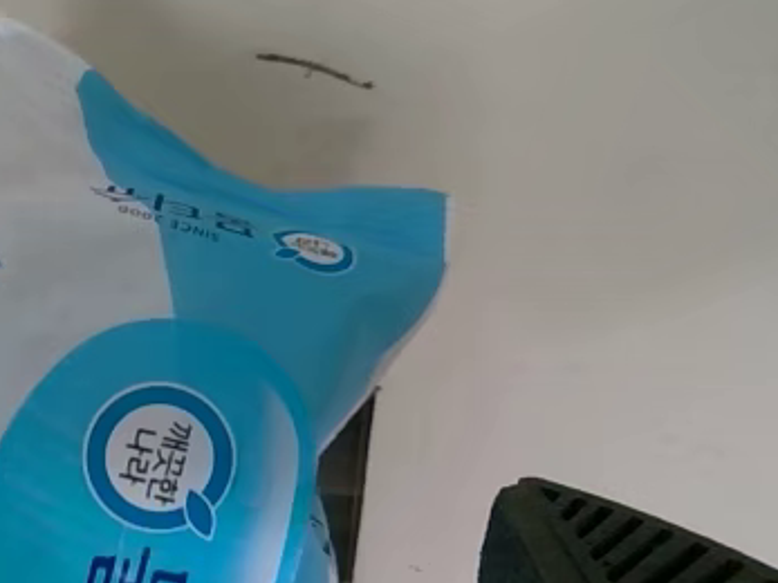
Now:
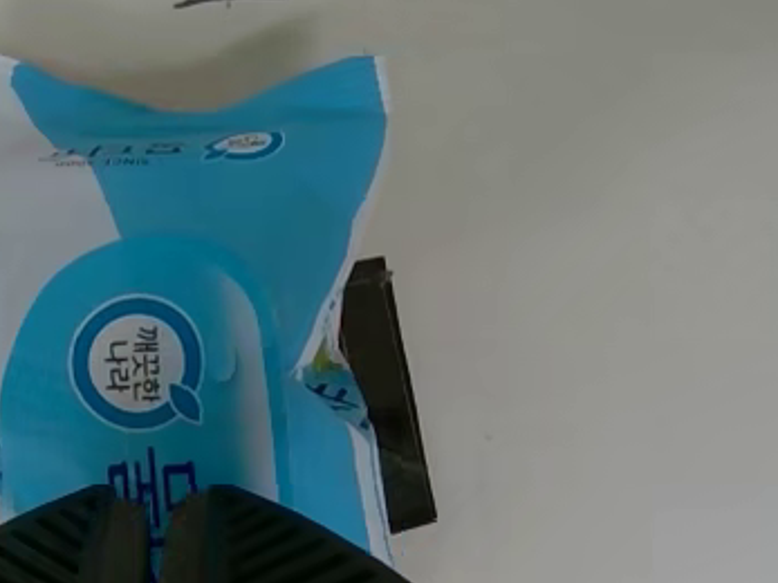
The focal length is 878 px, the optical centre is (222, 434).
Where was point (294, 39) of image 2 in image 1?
[361, 134]
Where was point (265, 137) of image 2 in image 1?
[336, 250]
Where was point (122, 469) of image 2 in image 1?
[108, 563]
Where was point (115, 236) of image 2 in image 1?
[169, 313]
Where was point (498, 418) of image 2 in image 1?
[432, 556]
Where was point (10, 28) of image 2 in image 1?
[76, 14]
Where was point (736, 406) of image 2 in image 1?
out of view
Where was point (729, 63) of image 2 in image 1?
[731, 295]
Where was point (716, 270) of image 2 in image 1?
[661, 475]
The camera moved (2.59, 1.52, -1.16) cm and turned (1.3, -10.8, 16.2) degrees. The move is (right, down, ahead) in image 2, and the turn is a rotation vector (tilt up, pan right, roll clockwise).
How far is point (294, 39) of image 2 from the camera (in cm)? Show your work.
Match in image 1: (361, 134)
Lens distortion: small
With the camera's turn undone = (361, 134) rotated by (-1.3, 10.8, -16.2) degrees = (442, 93)
Parallax in x = 442 - 294 = 148 px
Pixels from centre = 442 - 222 = 220 px
Depth = (focal length * move right - pixels from centre * move ahead) / parallax = (878 * 2.59 - 220 * (-1.16)) / 148 = (2274.02 - (-255.2)) / 148 = 2529.22 / 148 = 17.1 cm
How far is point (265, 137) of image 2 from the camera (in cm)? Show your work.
Match in image 1: (336, 250)
Lens distortion: small
With the camera's turn undone = (336, 250) rotated by (-1.3, 10.8, -16.2) degrees = (451, 215)
Parallax in x = 451 - 265 = 186 px
Pixels from centre = 451 - 222 = 229 px
Depth = (focal length * move right - pixels from centre * move ahead) / parallax = (878 * 2.59 - 229 * (-1.16)) / 186 = (2274.02 - (-265.64)) / 186 = 2539.66 / 186 = 13.7 cm
